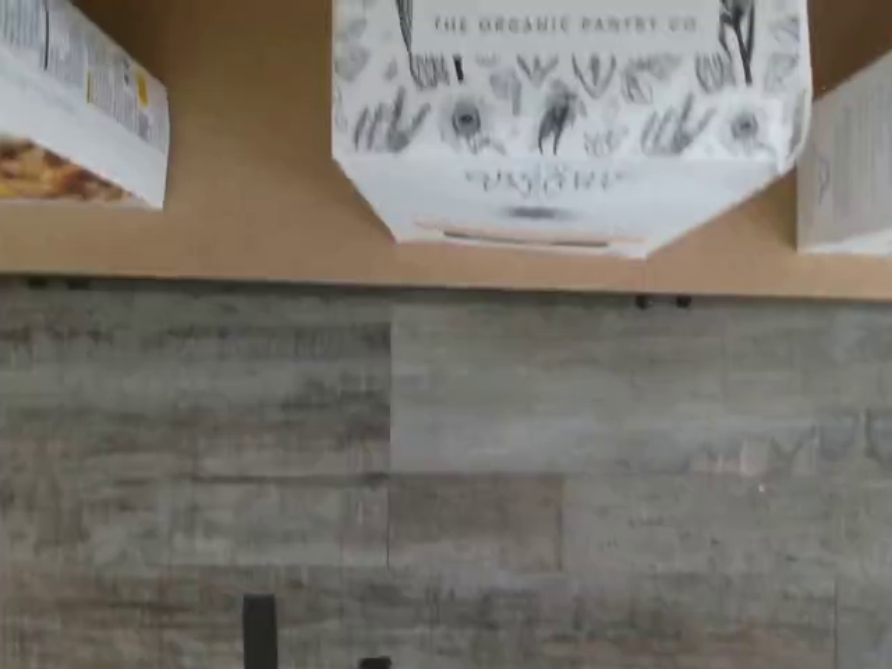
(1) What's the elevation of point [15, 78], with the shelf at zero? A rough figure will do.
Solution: 0.14 metres
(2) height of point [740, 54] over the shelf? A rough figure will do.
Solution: 0.19 metres
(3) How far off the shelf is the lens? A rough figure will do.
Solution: 0.40 metres
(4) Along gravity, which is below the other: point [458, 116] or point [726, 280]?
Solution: point [726, 280]
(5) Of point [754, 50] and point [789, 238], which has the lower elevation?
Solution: point [789, 238]
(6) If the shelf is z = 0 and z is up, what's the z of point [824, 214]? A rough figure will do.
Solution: 0.03 metres
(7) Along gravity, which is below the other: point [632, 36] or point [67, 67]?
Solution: point [67, 67]
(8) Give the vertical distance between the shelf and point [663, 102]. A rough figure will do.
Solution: 0.19 metres
